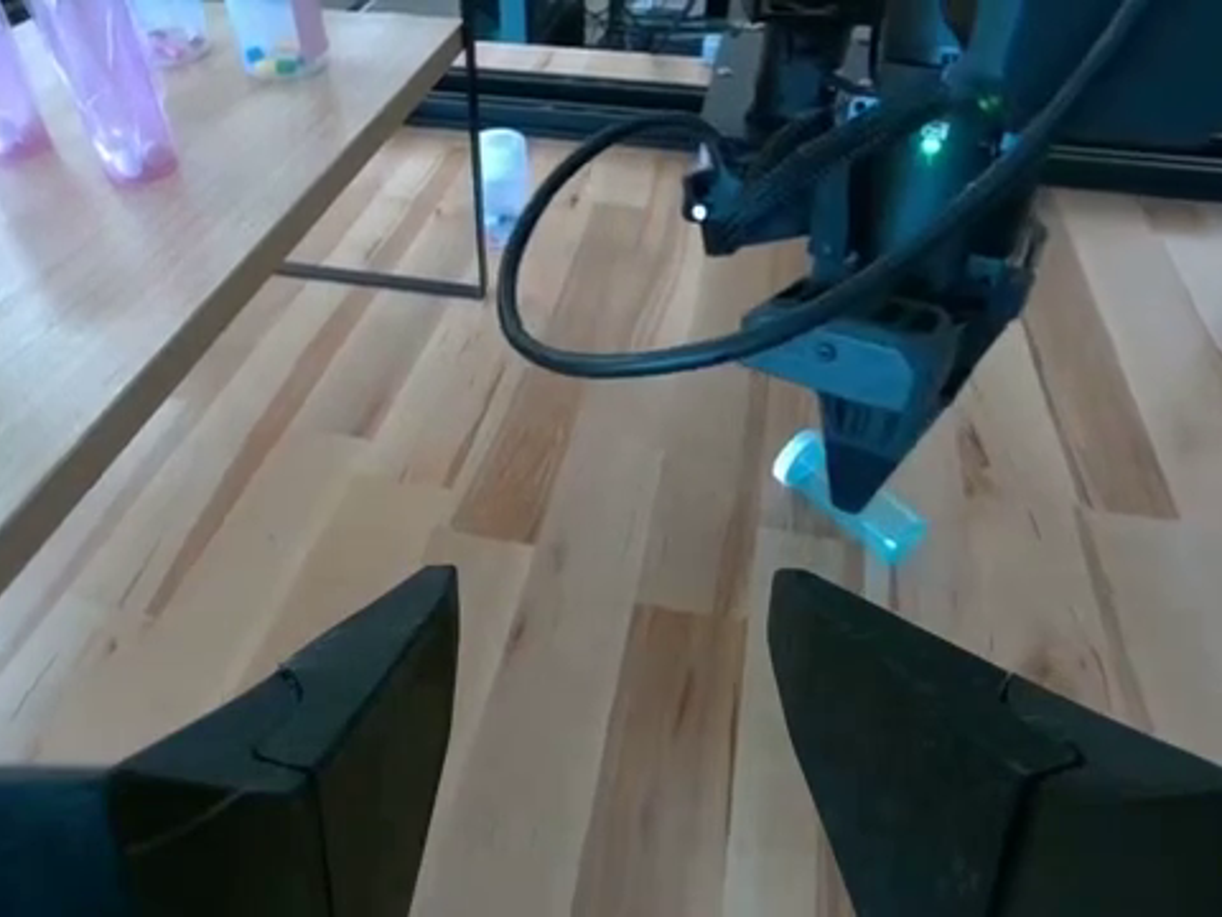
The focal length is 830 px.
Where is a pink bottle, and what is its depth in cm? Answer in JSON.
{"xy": [146, 156], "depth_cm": 25.8}
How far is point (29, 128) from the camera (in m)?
0.272
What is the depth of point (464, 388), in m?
0.409
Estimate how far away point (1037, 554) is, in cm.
33.3
